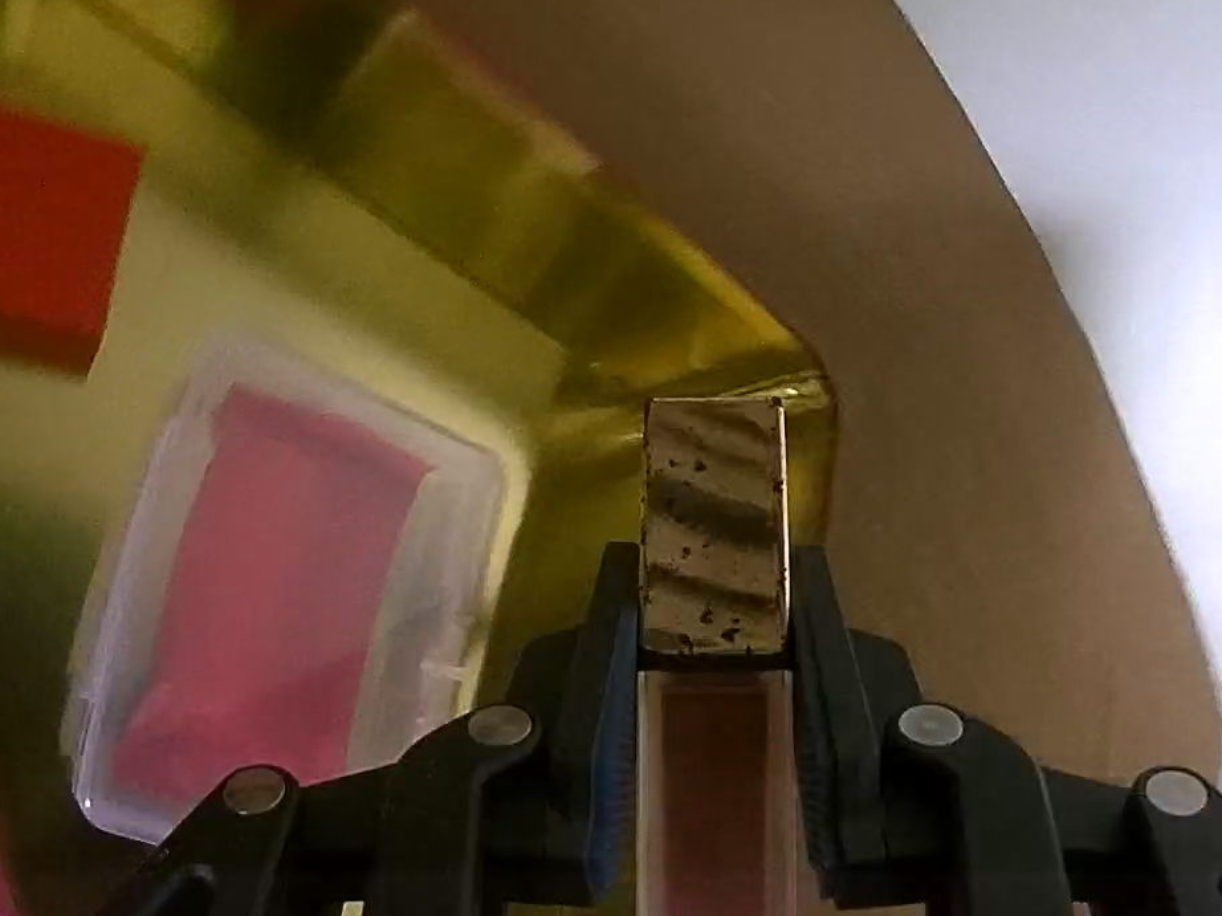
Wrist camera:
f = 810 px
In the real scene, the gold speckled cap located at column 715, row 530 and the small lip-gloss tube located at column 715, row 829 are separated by 40 mm, point to point.
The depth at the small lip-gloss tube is 92 mm.
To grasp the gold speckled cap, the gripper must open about 20 mm.
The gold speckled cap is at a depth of 108 mm.
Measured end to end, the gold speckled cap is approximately 38 mm.
